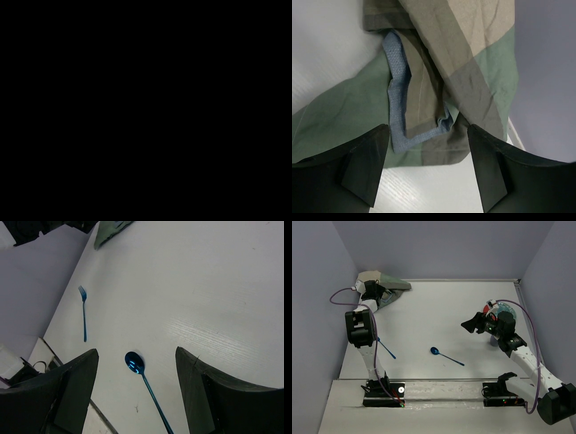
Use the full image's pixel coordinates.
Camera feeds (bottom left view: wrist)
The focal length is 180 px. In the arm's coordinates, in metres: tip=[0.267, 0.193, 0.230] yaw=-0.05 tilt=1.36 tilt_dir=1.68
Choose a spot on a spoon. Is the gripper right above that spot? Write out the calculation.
Spoon: at (134, 364)
Where the gripper would land: (210, 379)
Offset right in the picture: about -0.149 m
Offset up in the picture: about 0.045 m
Picture right, in the arm's axes = (cos(yaw), sin(yaw)) = (cos(-0.05), sin(-0.05)) = (0.999, -0.050)
Picture up, in the arm's axes = (-sin(yaw), cos(yaw)) = (0.050, 0.999)
Move = offset right * picture right + offset up * picture up = -0.149 * (0.999, -0.050) + 0.045 * (0.050, 0.999) = (-0.147, 0.052) m
Goal = tip + move = (0.267, 0.193) + (-0.147, 0.052) = (0.120, 0.245) m
Distance to move = sqrt((-0.147)^2 + 0.052^2) = 0.156 m
Lined up (within 0.02 m)? 0.156 >= 0.02, so no
